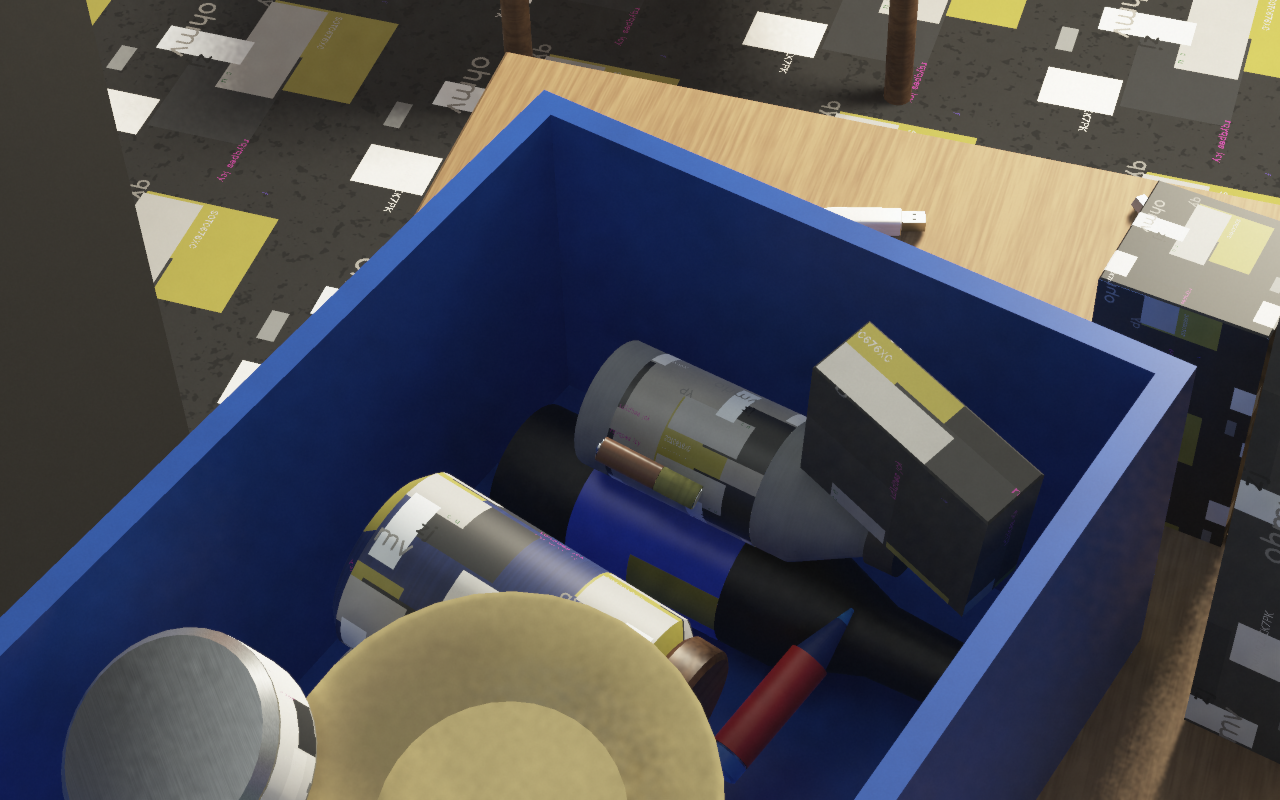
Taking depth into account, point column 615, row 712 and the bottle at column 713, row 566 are 165mm apart.
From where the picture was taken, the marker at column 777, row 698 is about 988mm away.
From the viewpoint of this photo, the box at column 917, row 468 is 890mm away.
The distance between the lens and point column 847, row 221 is 994mm.
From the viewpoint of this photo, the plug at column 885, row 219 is 1225mm away.
